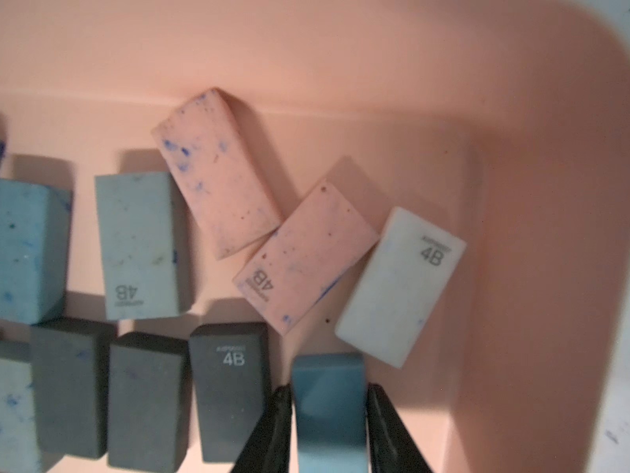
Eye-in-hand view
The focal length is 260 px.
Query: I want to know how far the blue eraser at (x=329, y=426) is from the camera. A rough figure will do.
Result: About 0.09 metres from the camera.
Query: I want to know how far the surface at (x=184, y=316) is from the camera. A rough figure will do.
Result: About 0.10 metres from the camera.
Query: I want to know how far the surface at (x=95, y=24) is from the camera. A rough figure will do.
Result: About 0.07 metres from the camera.
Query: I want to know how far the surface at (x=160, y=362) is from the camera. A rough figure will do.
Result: About 0.09 metres from the camera.
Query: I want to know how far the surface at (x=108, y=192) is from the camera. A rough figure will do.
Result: About 0.09 metres from the camera.
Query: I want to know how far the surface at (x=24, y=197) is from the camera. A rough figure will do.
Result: About 0.09 metres from the camera.
